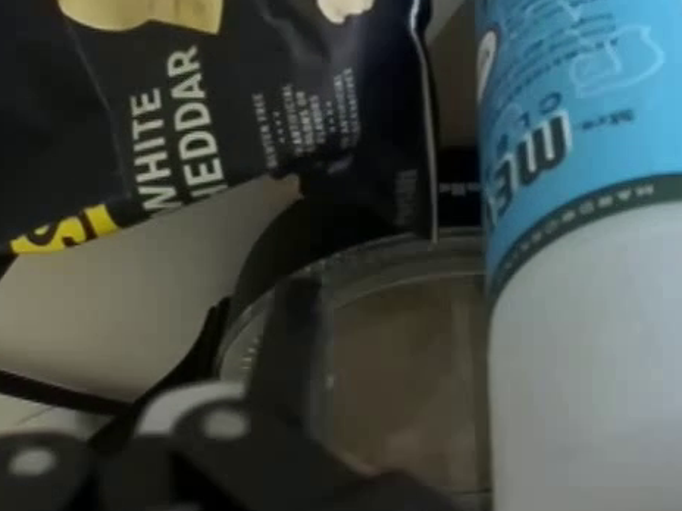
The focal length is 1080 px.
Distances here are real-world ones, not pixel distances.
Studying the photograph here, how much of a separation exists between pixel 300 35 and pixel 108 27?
46mm

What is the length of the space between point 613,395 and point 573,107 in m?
0.063

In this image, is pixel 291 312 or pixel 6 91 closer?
pixel 291 312

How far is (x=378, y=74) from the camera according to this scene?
24.2 cm

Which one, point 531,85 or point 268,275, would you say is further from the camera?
point 268,275

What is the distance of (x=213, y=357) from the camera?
1.116 feet

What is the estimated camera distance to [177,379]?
13.54 inches

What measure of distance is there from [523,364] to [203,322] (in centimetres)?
22.6

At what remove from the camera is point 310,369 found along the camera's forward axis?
133mm

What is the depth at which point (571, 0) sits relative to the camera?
8.44 inches

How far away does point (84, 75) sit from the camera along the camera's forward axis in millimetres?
248

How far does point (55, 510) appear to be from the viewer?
0.337ft

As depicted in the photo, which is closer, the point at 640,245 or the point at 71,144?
the point at 640,245

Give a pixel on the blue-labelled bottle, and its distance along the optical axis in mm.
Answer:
(653,60), 194 mm

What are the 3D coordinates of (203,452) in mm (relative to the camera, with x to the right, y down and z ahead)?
(-14, 20, 112)

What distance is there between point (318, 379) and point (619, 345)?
1.82 inches

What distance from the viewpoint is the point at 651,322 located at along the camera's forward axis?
6.16 inches

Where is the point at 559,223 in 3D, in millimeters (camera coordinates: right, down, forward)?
(37, -5, 179)
